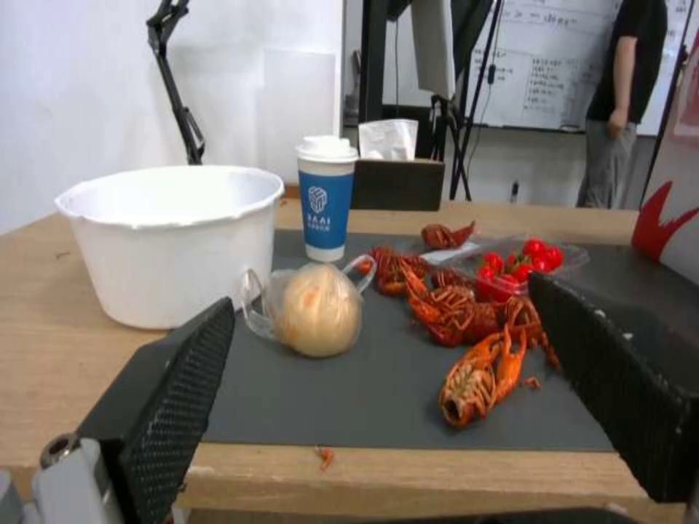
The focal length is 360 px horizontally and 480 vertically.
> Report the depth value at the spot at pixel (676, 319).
approximately 41.3 centimeters
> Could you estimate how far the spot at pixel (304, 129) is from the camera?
approximately 76.2 centimeters
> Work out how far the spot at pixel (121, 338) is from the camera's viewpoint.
approximately 34.2 centimeters
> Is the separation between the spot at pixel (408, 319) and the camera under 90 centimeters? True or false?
true
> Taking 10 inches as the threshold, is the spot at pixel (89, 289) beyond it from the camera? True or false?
true
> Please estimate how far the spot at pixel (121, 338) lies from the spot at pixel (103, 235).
approximately 8.1 centimeters
